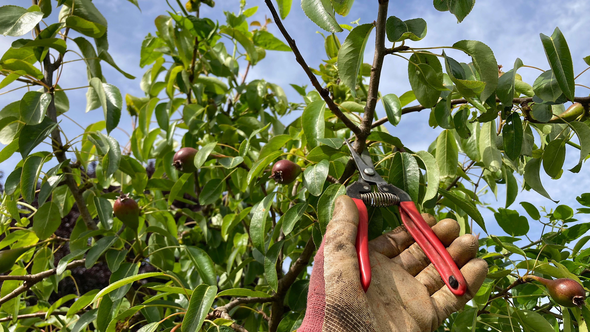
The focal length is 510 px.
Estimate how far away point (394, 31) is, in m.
0.503
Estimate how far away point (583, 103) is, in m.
0.564
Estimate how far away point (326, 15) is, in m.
0.508
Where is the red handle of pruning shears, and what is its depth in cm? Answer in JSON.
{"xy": [432, 247], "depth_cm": 52.5}
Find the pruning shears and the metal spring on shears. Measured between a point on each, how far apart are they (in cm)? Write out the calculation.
Pruning shears: at (407, 218), depth ≈ 53.9 cm
Metal spring on shears: at (380, 199), depth ≈ 52.0 cm
Difference across the image ≈ 3.8 cm
Depth difference = 53.9 − 52.0 = 1.9 cm
Distance = √(difference across the image² + depth difference²) = √(3.8² + 1.9²) = 4.2 cm
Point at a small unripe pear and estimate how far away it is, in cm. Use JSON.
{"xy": [563, 290], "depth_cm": 52.3}
